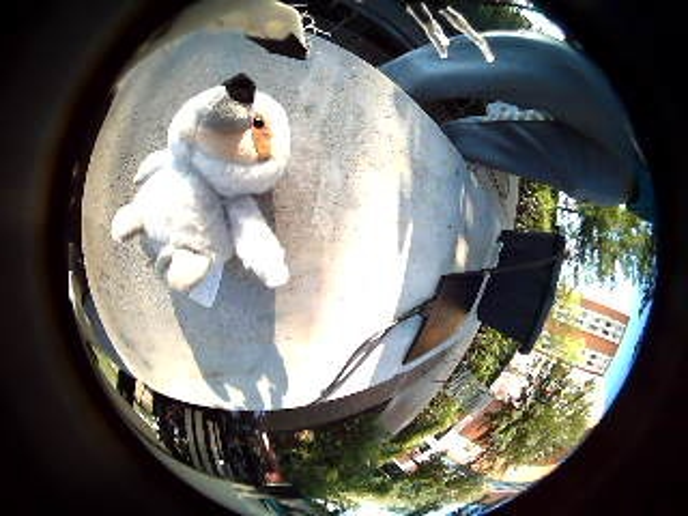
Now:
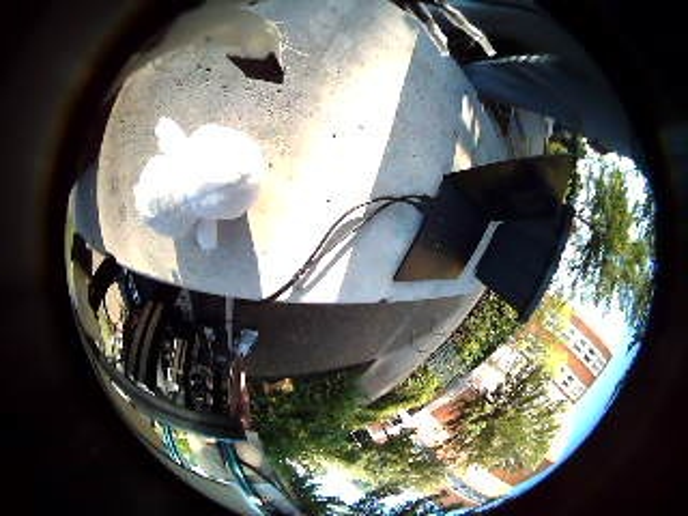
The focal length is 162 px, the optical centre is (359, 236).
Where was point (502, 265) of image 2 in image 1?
[500, 309]
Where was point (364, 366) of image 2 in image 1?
[381, 406]
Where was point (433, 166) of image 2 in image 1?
[432, 271]
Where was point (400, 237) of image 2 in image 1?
[407, 335]
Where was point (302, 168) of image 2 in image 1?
[317, 333]
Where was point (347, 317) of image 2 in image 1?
hidden
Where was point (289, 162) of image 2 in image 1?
[304, 332]
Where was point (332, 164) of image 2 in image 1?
[343, 320]
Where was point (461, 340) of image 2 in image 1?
[475, 359]
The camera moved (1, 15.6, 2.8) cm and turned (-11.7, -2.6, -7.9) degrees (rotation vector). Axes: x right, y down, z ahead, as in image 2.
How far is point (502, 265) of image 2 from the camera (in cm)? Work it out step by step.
Same point in image 1: (500, 309)
Lens distortion: too large to triangulate
Depth ≈ 50.8 cm
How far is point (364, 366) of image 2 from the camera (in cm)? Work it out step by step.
Same point in image 1: (381, 406)
Lens distortion: too large to triangulate
Depth ≈ 180.1 cm
